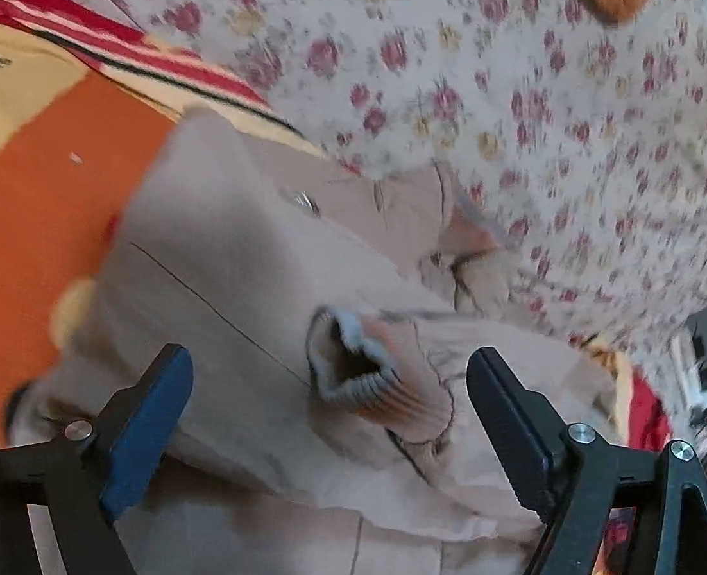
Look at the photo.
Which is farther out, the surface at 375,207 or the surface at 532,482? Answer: Between the surface at 375,207 and the surface at 532,482, the greater distance from the camera belongs to the surface at 375,207.
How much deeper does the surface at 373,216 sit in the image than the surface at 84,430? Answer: The extra depth of the surface at 373,216 over the surface at 84,430 is 0.216 meters.
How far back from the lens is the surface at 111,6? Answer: The surface at 111,6 appears at a camera distance of 0.204 meters.
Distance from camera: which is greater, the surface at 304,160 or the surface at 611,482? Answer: Ranking the surface at 304,160 and the surface at 611,482 by depth, the farther comes out as the surface at 304,160.
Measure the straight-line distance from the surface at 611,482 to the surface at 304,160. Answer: The distance separating the surface at 611,482 and the surface at 304,160 is roughly 0.262 meters.
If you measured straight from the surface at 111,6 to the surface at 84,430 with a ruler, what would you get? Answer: The direct distance between the surface at 111,6 and the surface at 84,430 works out to 0.308 meters.
